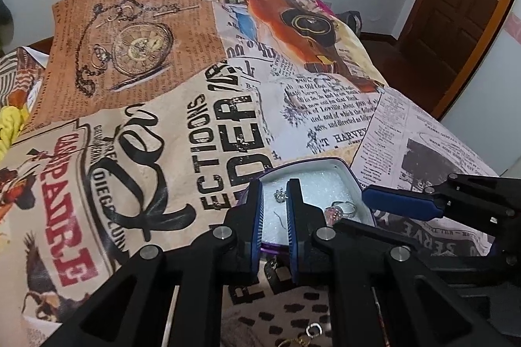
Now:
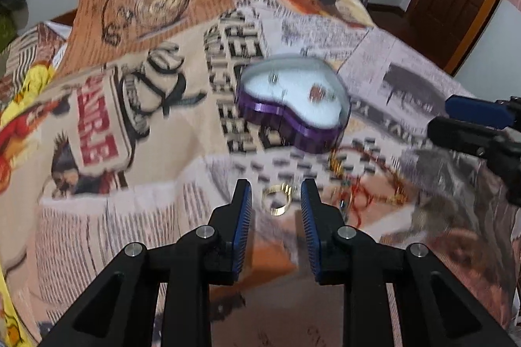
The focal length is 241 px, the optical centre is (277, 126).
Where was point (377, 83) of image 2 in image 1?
[396, 173]
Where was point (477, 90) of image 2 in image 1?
[473, 124]
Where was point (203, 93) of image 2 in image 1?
[191, 210]
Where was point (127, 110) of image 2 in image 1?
[99, 215]
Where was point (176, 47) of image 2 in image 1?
[155, 119]
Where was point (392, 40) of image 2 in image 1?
[406, 104]
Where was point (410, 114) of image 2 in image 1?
hidden
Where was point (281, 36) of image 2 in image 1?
[284, 111]
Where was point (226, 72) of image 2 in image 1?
[217, 173]
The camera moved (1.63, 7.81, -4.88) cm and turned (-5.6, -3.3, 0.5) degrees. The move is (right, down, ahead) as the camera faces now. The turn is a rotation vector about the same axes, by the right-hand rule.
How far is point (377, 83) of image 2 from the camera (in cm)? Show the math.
Match in image 1: (396, 173)
Lens distortion: too large to triangulate
Depth by eye ~ 27.0 cm
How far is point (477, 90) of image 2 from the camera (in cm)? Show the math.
Match in image 1: (473, 124)
Lens distortion: too large to triangulate
Depth by eye ~ 87.8 cm
